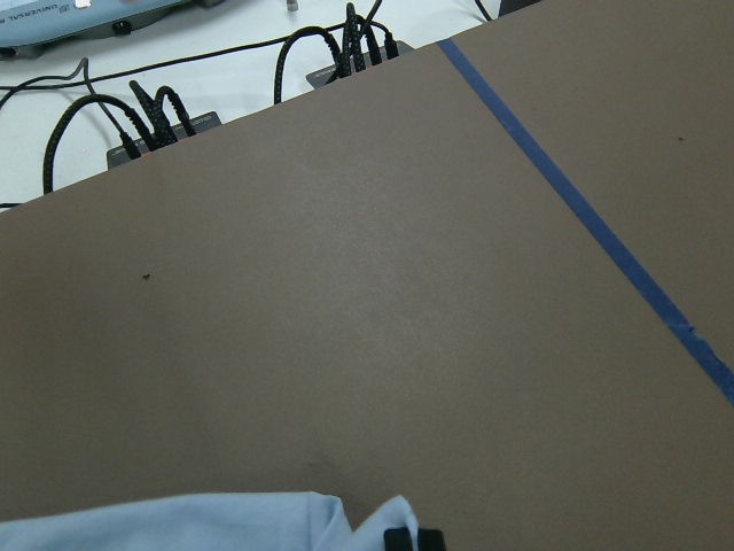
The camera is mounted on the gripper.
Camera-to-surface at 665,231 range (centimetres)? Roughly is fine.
Estimated at 27 cm.
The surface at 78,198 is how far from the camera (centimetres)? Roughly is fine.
The camera is 30 cm from the surface at 78,198.
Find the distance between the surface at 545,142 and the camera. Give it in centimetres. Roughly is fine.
30 cm or so.
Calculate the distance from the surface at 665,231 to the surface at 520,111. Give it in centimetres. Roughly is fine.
That's roughly 10 cm.
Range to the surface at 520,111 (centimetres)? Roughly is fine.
I'd say 31 cm.
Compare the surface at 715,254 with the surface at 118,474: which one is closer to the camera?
The surface at 118,474 is nearer the lens.
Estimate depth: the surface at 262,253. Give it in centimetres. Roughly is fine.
Looks like 27 cm.
